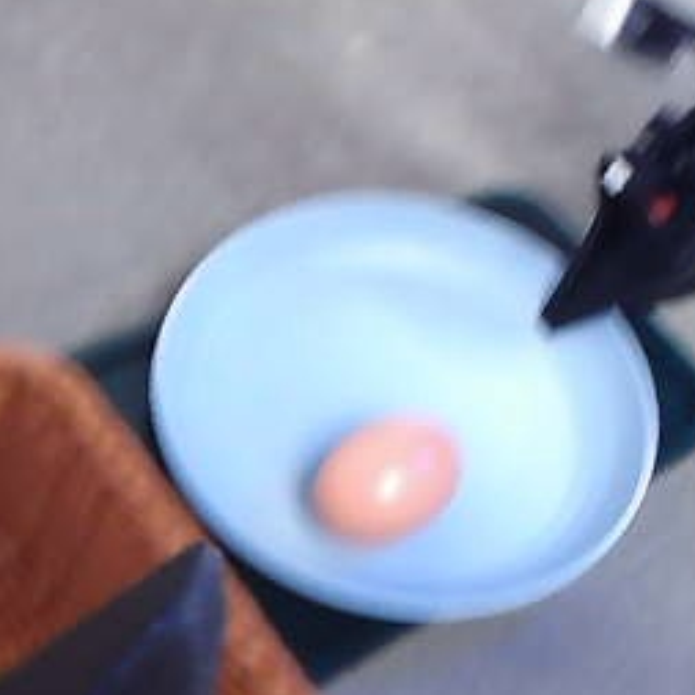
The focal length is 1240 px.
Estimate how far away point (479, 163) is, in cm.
65.8
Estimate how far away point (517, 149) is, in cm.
67.5
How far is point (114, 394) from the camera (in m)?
0.495
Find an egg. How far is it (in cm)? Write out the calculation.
Pixel: (385, 482)
Endpoints: (333, 533), (438, 428)
Size in pixels = √((438 − 333)² + (533 − 428)²) = 148 px
Real size ≈ 5.7 cm
Depth = focal length × real size ÷ size in pixels = 1240 × 5.7 ÷ 148 = 47.8 cm
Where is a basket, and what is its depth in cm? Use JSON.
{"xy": [6, 490], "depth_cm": 43.6}
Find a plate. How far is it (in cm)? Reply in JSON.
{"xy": [418, 300], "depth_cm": 57.6}
